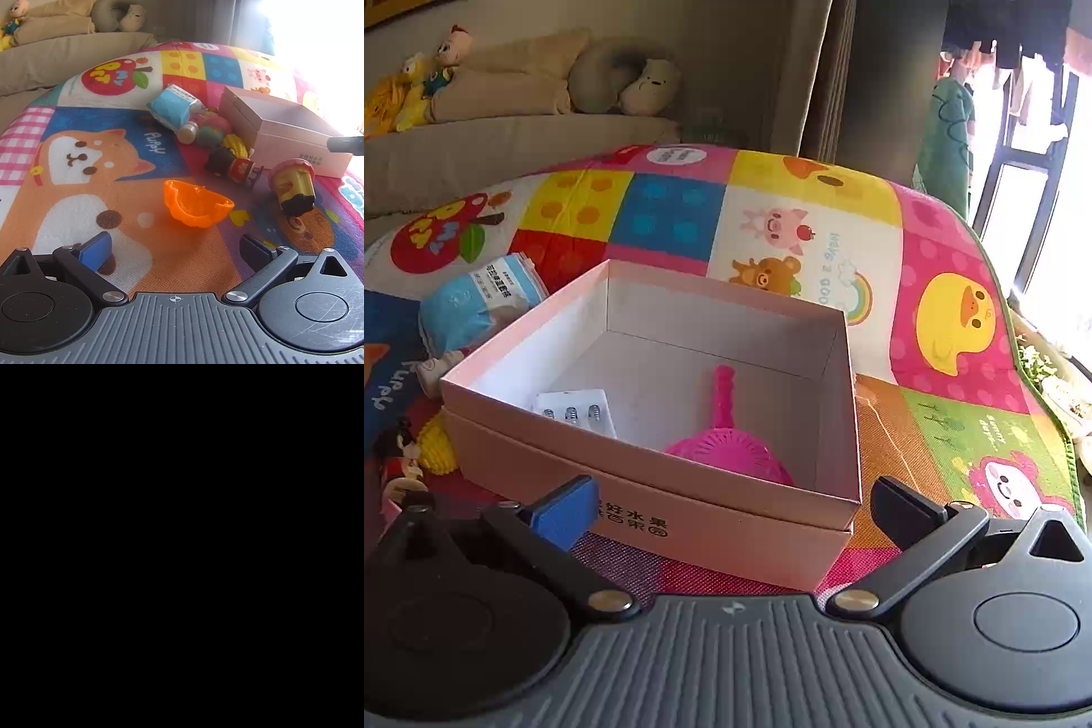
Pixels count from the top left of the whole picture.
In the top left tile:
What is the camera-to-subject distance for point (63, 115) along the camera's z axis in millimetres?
302

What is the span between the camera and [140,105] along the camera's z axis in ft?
1.222

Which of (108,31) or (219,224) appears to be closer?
(219,224)

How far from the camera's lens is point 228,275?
0.478 ft

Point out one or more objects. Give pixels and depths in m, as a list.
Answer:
- blue-and-white soft packet [171,108]: 0.317 m
- orange pumpkin-shaped plastic shell [196,205]: 0.178 m
- colourful cartoon play mat [76,168]: 0.226 m

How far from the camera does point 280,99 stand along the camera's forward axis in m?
0.402

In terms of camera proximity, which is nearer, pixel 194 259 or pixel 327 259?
pixel 327 259

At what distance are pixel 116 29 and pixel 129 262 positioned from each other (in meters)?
1.191

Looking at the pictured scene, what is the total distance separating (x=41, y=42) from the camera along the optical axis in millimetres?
720

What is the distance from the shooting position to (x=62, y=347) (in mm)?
35

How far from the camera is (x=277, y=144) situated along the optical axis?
0.251m

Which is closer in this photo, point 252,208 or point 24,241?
point 24,241

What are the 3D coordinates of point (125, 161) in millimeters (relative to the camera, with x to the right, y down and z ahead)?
(-69, -25, 250)

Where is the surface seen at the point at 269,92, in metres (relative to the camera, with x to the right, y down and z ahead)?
(0.238, -0.241, 0.490)

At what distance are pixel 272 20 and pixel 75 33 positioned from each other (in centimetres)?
135.7

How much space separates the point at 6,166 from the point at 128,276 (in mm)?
216

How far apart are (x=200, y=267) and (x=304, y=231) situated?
0.124m

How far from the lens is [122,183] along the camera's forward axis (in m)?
0.217
